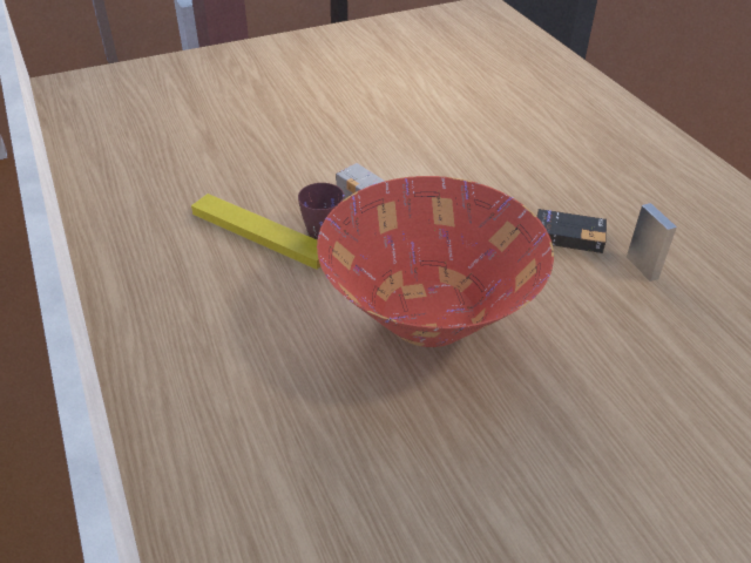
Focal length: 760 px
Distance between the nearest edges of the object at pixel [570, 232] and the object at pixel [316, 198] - 236 mm
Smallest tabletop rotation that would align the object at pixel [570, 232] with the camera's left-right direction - 14 deg
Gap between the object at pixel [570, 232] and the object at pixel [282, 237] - 249 mm
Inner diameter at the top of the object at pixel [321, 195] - 54 mm
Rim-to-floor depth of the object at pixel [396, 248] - 98 mm
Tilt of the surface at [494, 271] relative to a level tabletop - 55 deg
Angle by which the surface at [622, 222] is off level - 0 deg
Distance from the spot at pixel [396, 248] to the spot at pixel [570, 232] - 225 mm
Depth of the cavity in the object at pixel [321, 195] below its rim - 51 mm
